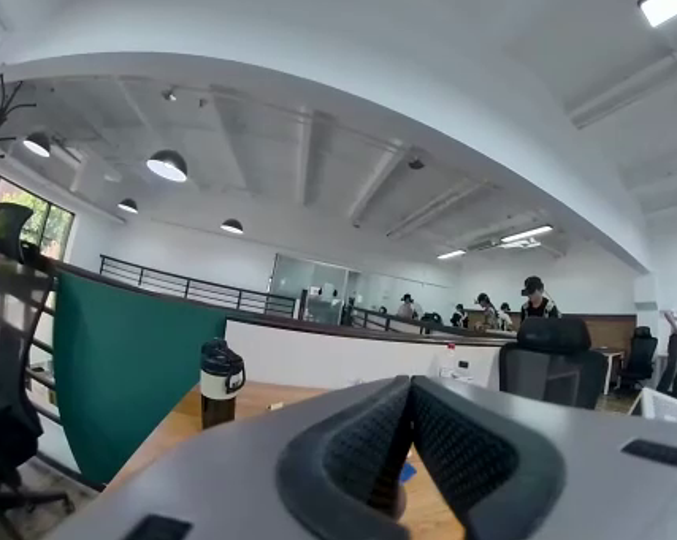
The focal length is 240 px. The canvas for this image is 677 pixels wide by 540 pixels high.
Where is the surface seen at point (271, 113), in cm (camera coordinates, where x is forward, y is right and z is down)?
(316.4, -106.6, -223.3)

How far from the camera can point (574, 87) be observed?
1240 millimetres

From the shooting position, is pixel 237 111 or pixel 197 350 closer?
pixel 197 350

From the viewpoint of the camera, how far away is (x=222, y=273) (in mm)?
5594

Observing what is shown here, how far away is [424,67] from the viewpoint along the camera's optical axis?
1176 millimetres

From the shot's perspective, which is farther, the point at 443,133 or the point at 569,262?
the point at 569,262

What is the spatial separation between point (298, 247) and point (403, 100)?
186.21 inches

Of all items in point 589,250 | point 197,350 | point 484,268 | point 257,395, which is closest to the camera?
point 257,395

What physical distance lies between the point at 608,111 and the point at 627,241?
1.62 metres

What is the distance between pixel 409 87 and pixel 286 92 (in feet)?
2.29

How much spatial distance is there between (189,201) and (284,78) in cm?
535.9

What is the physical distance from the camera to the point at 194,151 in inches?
170.45

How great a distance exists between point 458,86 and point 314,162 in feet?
11.16

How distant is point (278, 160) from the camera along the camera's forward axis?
4406 millimetres

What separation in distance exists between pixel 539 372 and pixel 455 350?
435mm

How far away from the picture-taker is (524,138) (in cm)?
128.9

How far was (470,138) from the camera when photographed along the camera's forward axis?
1.17 meters

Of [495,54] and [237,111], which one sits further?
[237,111]

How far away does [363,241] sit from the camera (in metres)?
5.81

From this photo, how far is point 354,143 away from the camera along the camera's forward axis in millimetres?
3516

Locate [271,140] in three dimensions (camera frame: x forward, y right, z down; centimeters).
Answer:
(381.7, -120.2, -215.3)

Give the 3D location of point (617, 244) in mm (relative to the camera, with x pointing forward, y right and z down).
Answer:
(1479, 3004, -266)

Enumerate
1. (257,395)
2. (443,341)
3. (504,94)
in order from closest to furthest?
(257,395), (443,341), (504,94)
